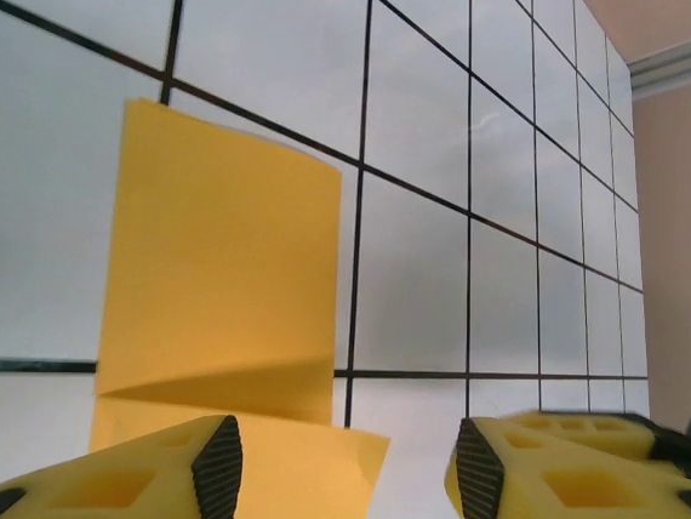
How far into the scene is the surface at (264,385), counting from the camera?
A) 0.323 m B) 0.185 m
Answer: B
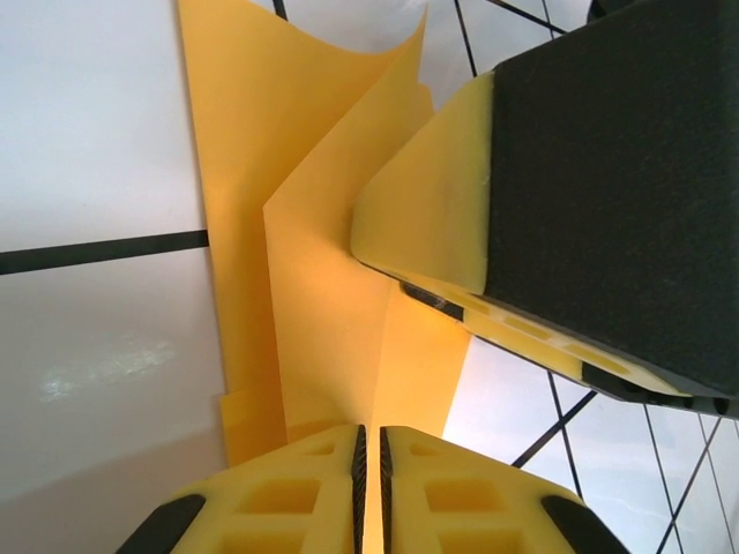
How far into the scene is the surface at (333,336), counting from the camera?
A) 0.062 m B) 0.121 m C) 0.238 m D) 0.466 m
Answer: B
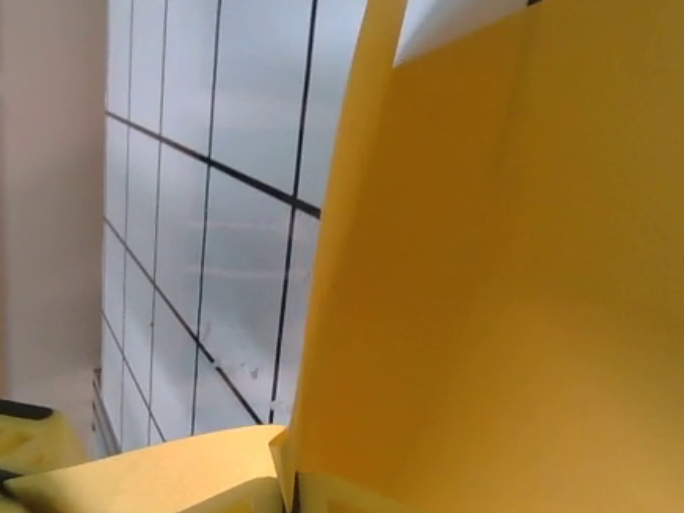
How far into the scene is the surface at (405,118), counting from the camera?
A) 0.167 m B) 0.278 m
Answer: A
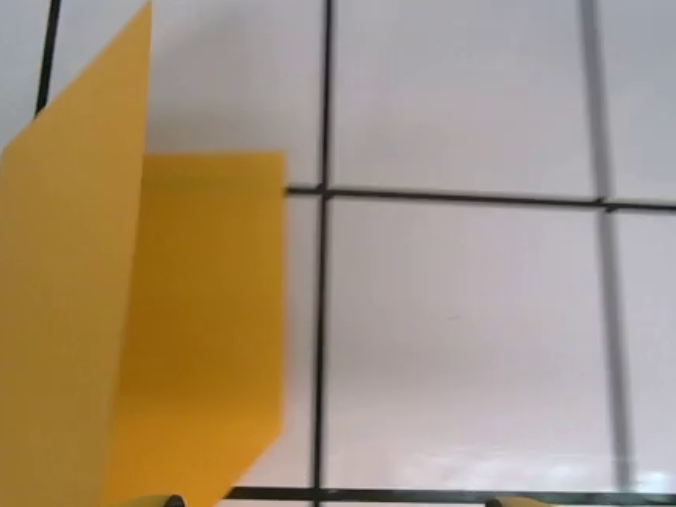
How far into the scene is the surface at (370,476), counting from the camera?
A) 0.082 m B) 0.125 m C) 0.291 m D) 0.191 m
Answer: D
